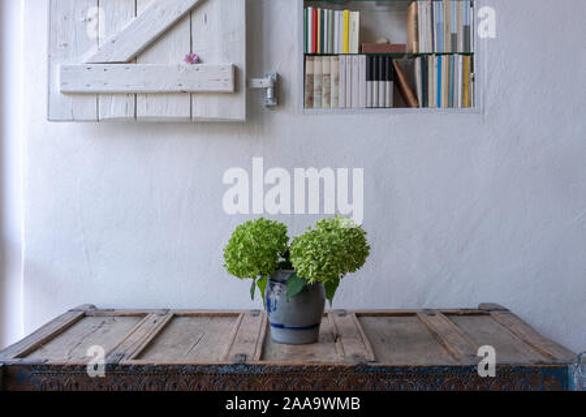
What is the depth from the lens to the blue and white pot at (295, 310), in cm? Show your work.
Edge pixels: (291, 270), (291, 344)
Physical size parallel to the image plane ≈ 23.5 cm
Size in pixels = 344 - 270 = 74 px
Focal length ≈ 500 px
Distance = focal length * physical size / size in pixels = 500 * 23.5 / 74 = 158.8 cm
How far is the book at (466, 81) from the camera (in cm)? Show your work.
Edge pixels: (467, 55), (465, 108)
Physical size parallel to the image plane ≈ 21.9 cm
Size in pixels = sqrt((467 - 465)^2 + (108 - 55)^2) = 53 px
Distance = focal length * physical size / size in pixels = 500 * 21.9 / 53 = 206.6 cm
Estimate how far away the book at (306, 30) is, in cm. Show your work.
Edge pixels: (306, 7), (306, 53)
Physical size parallel to the image plane ≈ 18.9 cm
Size in pixels = 53 - 7 = 46 px
Distance = focal length * physical size / size in pixels = 500 * 18.9 / 46 = 205.4 cm
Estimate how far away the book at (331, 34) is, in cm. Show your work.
Edge pixels: (332, 10), (331, 53)
Physical size parallel to the image plane ≈ 17.8 cm
Size in pixels = sqrt((332 - 331)^2 + (53 - 10)^2) = 43 px
Distance = focal length * physical size / size in pixels = 500 * 17.8 / 43 = 207.0 cm
